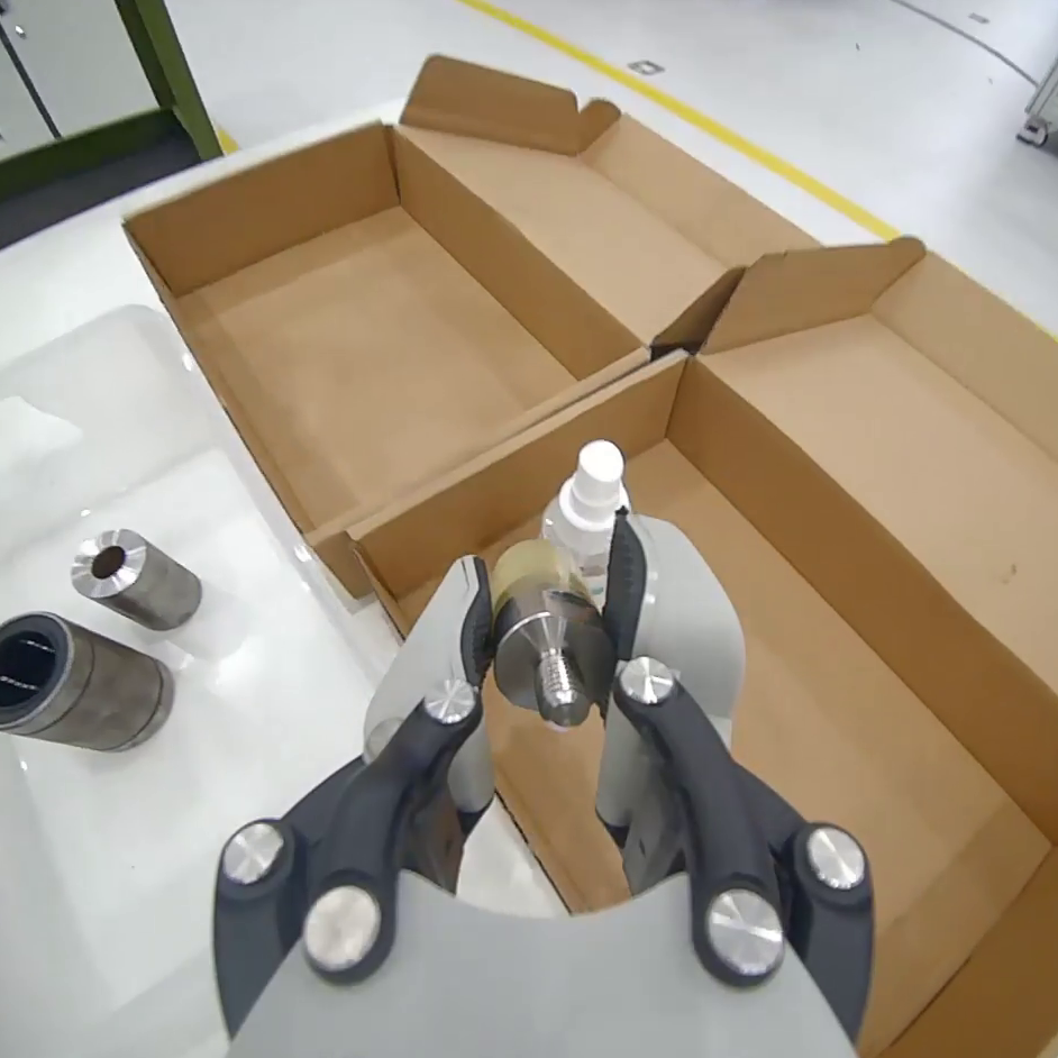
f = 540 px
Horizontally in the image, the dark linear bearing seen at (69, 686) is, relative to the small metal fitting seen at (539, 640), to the left.
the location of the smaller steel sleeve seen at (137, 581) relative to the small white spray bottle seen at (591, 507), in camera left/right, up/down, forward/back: 8.6 inches left, 1.2 inches down and 2.7 inches forward
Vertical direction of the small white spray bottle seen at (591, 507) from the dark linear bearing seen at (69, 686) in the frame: up
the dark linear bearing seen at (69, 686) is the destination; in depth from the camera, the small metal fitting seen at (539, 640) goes farther
